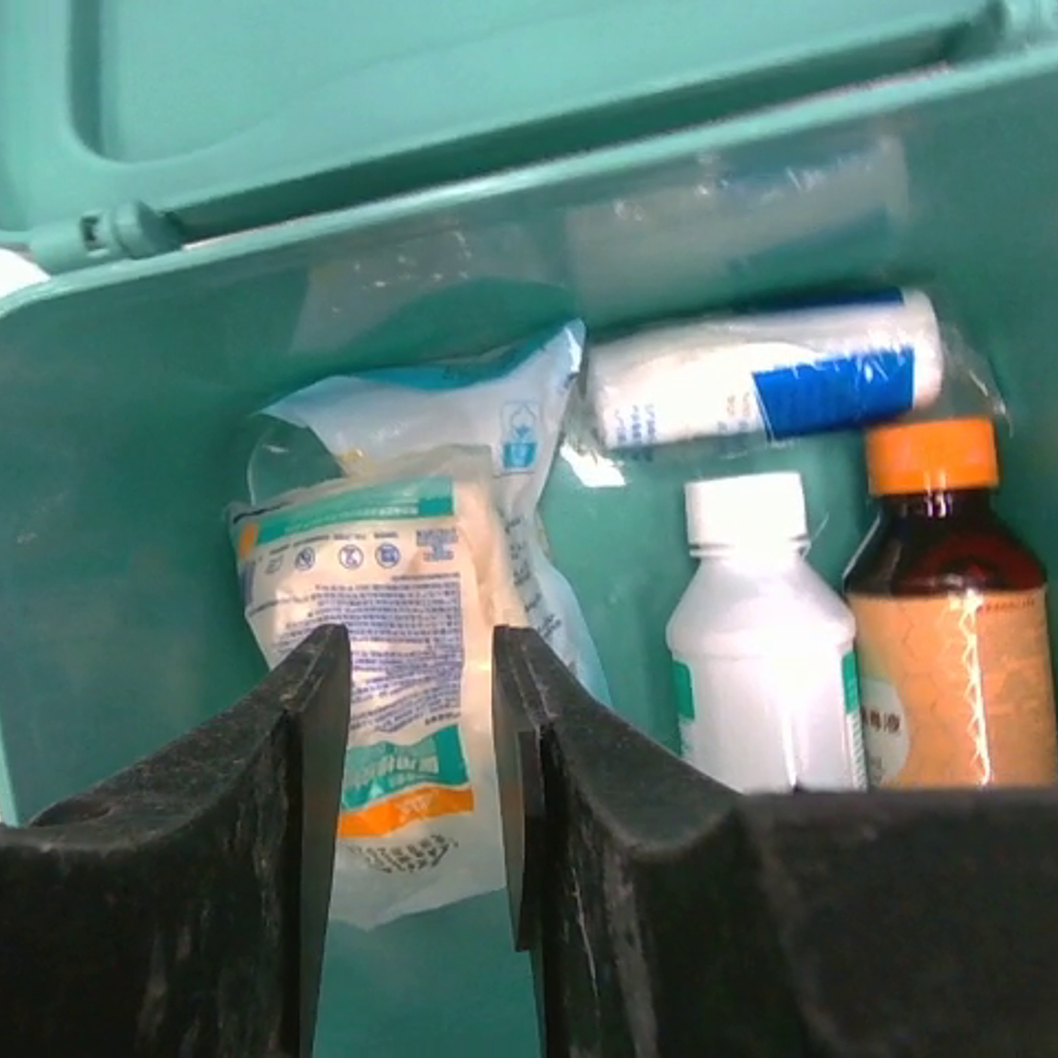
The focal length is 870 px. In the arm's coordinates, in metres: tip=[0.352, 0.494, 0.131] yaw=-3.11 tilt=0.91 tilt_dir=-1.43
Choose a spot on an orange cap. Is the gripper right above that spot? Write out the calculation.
Orange cap: at (913, 457)
Where the gripper would land: (457, 618)
Error right in the image ≈ 0.107 m
Error up in the image ≈ 0.038 m
Image right, in the arm's axes = (cos(yaw), sin(yaw)) = (cos(-3.11), sin(-3.11)) = (-1.000, -0.032)
Image up, in the arm's axes = (-sin(yaw), cos(yaw)) = (0.032, -1.000)
Move = error right × image right + error up × image up = 0.107 × (-1.000, -0.032) + 0.038 × (0.032, -1.000) = (-0.106, -0.041) m
New position = tip + move = (0.352, 0.494) + (-0.106, -0.041) = (0.246, 0.453) m
Distance to move = √((-0.106)² + (-0.041)²) = 0.114 m
Lined up (within 0.02 m)? 0.114 ≥ 0.02, so no
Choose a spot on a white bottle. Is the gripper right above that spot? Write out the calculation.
White bottle: at (757, 633)
Where the gripper would land: (457, 618)
Error right in the image ≈ 0.069 m
Error up in the image ≈ -0.004 m
Image right, in the arm's axes = (cos(yaw), sin(yaw)) = (cos(-3.11), sin(-3.11)) = (-1.000, -0.032)
Image up, in the arm's axes = (-sin(yaw), cos(yaw)) = (0.032, -1.000)
Move = error right × image right + error up × image up = 0.069 × (-1.000, -0.032) + (-0.004) × (0.032, -1.000) = (-0.069, 0.002) m
New position = tip + move = (0.352, 0.494) + (-0.069, 0.002) = (0.283, 0.496) m
Distance to move = √((-0.069)² + 0.002²) = 0.069 m
Lined up (within 0.02 m)? 0.069 ≥ 0.02, so no
